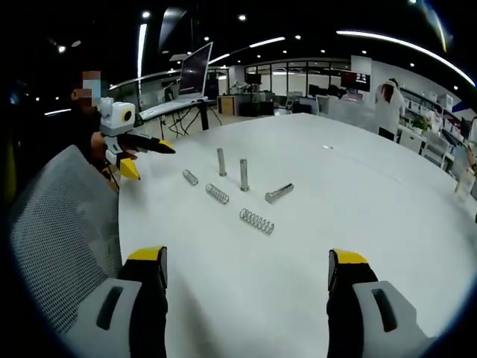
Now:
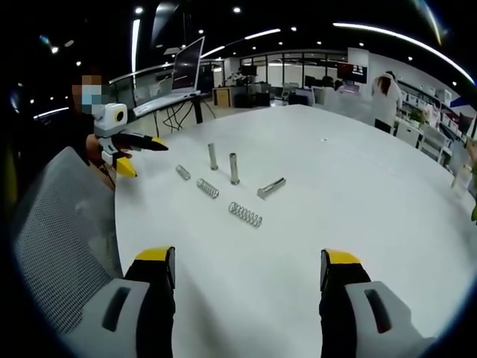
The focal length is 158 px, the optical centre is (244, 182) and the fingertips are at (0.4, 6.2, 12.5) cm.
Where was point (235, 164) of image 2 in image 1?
[245, 170]
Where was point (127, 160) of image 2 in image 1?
[131, 162]
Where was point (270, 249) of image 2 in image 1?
[280, 255]
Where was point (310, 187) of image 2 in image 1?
[317, 193]
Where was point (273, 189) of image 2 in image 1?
[281, 194]
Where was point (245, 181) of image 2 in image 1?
[254, 187]
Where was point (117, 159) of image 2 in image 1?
[121, 160]
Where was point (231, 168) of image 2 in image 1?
[241, 175]
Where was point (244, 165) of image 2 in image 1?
[252, 172]
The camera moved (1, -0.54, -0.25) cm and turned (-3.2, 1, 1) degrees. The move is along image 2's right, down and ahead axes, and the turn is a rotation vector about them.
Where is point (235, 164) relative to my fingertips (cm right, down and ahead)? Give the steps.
Match in image 1: (245, 170)
Lens distortion: small
With the camera's turn undone = (245, 170) rotated by (3.2, -1, -1) degrees = (242, 161)
Parallax in x = 242 - 235 = 7 px, too small to triangulate
Depth by eye ≈ 26.5 cm
Right of the camera = (x - centre x) × depth / focal length = (235 - 244) × 26.5 / 158 = -1.5 cm
Down from the camera = (y - centre y) × depth / focal length = (164 - 182) × 26.5 / 158 = -3.0 cm
Offset = (right, down, depth) - fingertips = (-1.5, -3.0, 26.5) - (0.4, 6.2, 12.5) = (-1.9, -9.2, 14.0) cm
Would the fingertips close on that exact spot? no
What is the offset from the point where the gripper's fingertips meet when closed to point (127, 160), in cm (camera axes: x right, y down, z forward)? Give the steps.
Match in image 1: (131, 162)
Lens distortion: too large to triangulate
Depth by eye ≈ 22.2 cm
Right of the camera ≈ -20.9 cm
Down from the camera ≈ -3.8 cm
Offset = (right, down, depth) - fingertips = (-20.9, -3.8, 22.2) - (0.4, 6.2, 12.5) = (-21.3, -10.0, 9.7) cm
Would the fingertips close on that exact spot? no
